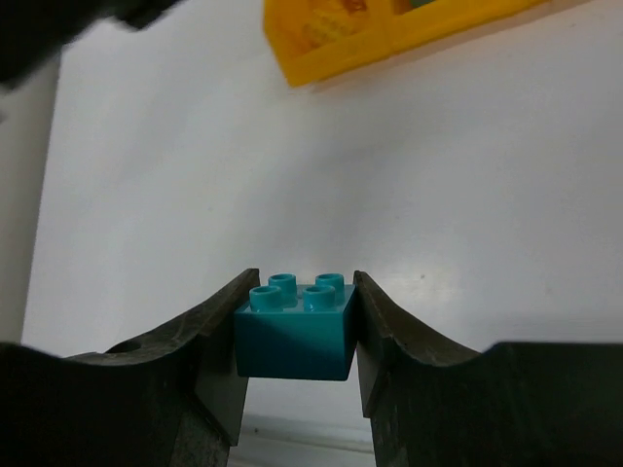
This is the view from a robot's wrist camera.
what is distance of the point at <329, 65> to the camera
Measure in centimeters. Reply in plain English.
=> The camera sees the point at <329, 65> at a depth of 41.3 centimeters.
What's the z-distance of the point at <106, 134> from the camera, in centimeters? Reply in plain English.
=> Measured from the camera, the point at <106, 134> is 62.7 centimeters away.
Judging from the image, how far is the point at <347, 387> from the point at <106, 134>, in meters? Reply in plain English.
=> A string stretched from the point at <347, 387> to the point at <106, 134> would measure 0.556 meters.
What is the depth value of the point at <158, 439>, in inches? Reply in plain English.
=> The estimated depth of the point at <158, 439> from the camera is 2.4 inches.
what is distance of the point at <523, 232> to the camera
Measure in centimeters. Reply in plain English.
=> From where the picture was taken, the point at <523, 232> is about 31.2 centimeters away.
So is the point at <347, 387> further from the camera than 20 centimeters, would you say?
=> yes
